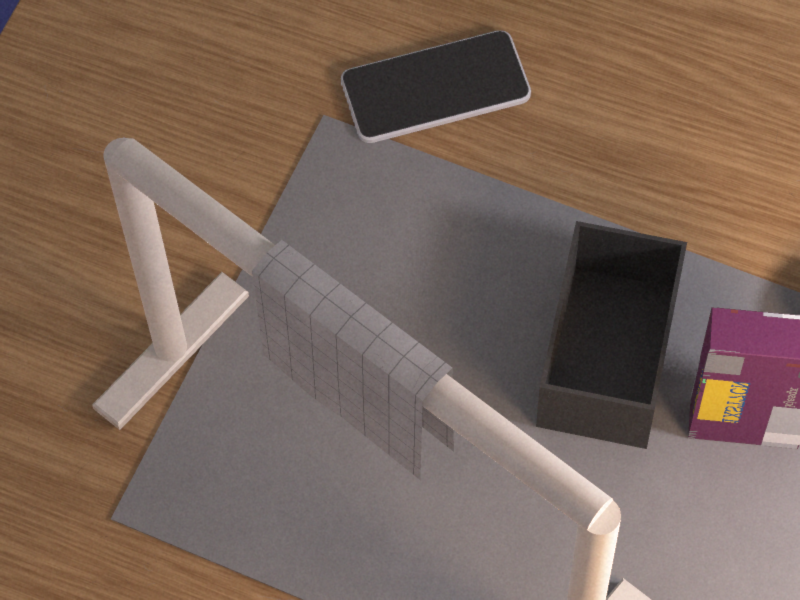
Depth of the phone at pixel (435, 86) from the viewer?
=> 2.04 m
Find the distance between pixel (408, 73) and the camera.
=> 2.05 m
Is the bin at pixel (610, 334) less than 3 m out from the lens? Write 1 for yes and 0 for no.
=> 1
I'd like the distance from the camera to pixel (377, 172).
=> 2.01 m
How far into the scene is pixel (746, 402), counting from the camera?
=> 1.82 m
